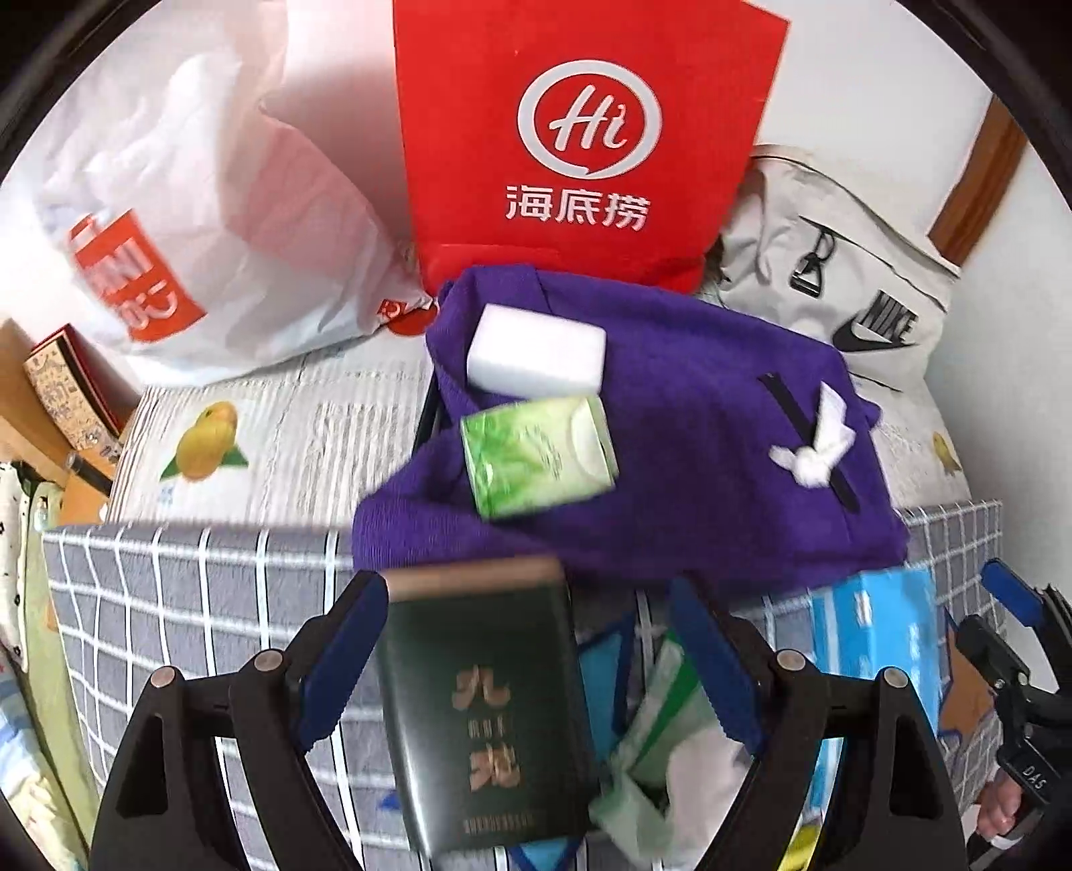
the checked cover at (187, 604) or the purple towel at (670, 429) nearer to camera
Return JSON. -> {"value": "checked cover"}
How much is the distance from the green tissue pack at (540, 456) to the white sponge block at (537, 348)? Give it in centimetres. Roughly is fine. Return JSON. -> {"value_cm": 7}
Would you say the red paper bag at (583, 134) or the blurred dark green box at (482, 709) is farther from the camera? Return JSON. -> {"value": "red paper bag"}
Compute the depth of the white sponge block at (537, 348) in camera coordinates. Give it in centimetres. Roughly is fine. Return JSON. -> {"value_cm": 24}
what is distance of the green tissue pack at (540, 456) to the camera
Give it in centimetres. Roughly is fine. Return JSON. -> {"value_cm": 21}
